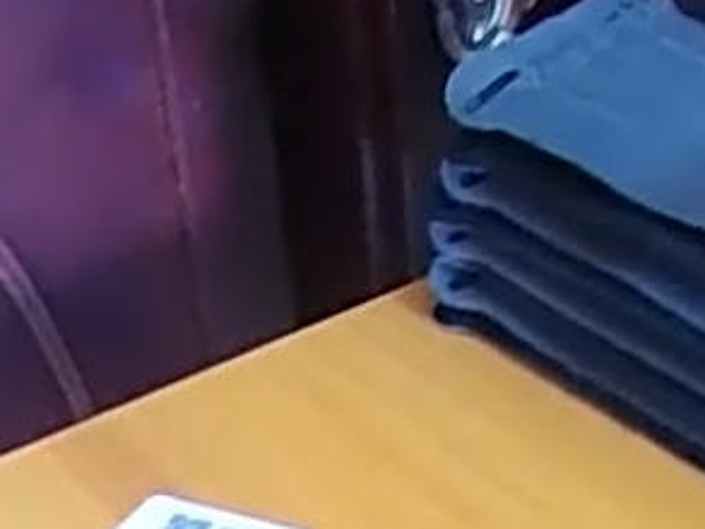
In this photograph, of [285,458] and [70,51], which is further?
[70,51]

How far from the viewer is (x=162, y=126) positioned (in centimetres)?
57.6

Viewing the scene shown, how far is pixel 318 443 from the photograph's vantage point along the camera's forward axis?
0.438 metres

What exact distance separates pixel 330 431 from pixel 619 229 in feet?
0.344

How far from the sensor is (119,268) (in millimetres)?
599

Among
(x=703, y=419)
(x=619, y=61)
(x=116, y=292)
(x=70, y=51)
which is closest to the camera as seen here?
(x=703, y=419)

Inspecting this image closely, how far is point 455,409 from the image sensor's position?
44.6 cm

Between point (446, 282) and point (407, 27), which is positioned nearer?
point (446, 282)

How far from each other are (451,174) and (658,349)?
3.42 inches

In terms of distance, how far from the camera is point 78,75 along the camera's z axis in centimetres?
54.7

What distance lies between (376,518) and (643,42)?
6.31 inches

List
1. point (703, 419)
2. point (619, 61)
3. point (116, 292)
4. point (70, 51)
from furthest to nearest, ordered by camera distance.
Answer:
point (116, 292)
point (70, 51)
point (619, 61)
point (703, 419)

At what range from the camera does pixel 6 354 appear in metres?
0.560

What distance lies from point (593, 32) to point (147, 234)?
214 mm

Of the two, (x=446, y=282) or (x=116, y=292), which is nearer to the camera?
(x=446, y=282)

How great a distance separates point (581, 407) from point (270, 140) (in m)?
0.218

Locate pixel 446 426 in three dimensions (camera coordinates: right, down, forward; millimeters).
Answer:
(27, 46, 440)

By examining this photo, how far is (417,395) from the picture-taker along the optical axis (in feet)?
1.498

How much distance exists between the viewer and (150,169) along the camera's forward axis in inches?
22.89

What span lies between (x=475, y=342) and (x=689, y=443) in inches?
3.27

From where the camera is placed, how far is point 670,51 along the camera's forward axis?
1.453 feet

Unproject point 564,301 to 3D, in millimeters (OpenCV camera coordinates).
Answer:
(60, 11, 434)

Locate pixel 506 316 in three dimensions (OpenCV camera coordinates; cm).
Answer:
(4.6, 1.5, 45.6)
